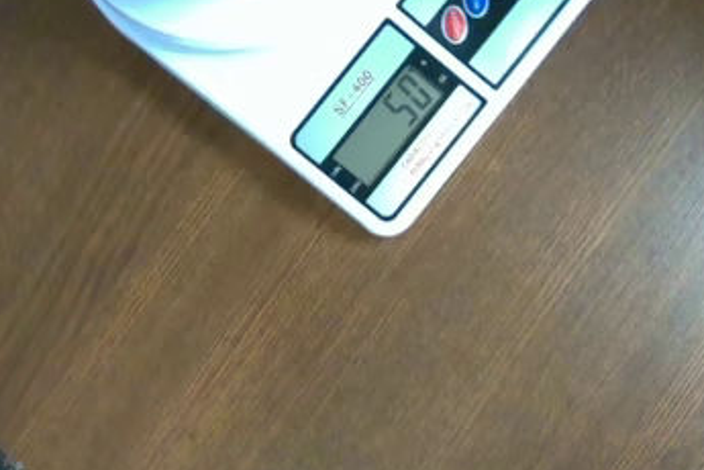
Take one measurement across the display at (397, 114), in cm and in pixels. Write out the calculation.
Physical size ≈ 5.1 cm
Edges: (349, 173), (426, 80)
Apparent size = sqrt((426 - 349)^2 + (173 - 80)^2) = 121 px
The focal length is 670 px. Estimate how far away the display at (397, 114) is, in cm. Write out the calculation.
Depth = focal length * physical size / apparent size = 670 * 5.1 / 121 = 28.2 cm
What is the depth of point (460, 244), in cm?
29.6
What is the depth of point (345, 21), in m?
0.279
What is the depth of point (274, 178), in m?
0.301
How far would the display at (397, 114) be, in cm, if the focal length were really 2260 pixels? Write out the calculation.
Depth = focal length * physical size / apparent size = 2260 * 5.1 / 121 = 95.3 cm
